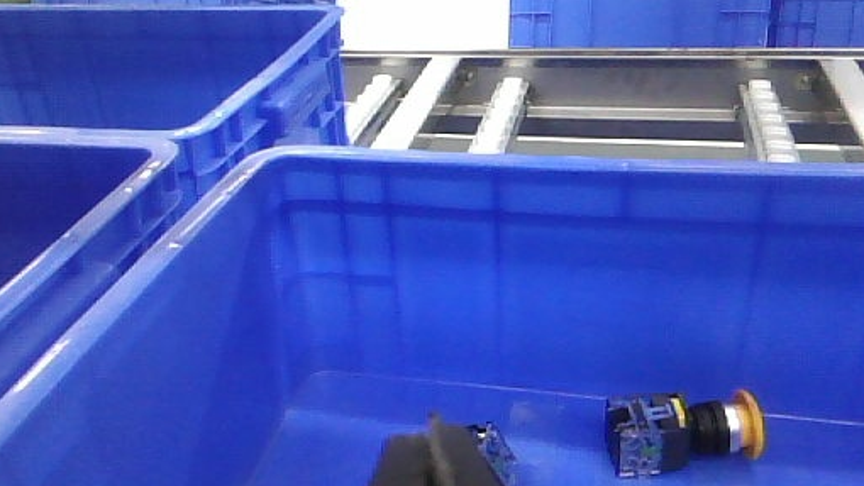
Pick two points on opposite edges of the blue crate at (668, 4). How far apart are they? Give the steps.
Actual size ≈ 34.9 cm
Edge pixels: (510, 3), (769, 3)
Size in the image = 769 - 510 = 259 px
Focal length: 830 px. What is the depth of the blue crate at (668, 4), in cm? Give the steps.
Distance = focal length · actual size / size in the image = 830 · 34.9 / 259 = 111.8 cm
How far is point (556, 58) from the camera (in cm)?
101.7
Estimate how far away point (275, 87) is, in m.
0.596
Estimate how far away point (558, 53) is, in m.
1.024
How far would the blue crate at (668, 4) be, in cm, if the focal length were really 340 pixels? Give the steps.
Distance = focal length · actual size / size in the image = 340 · 34.9 / 259 = 45.8 cm
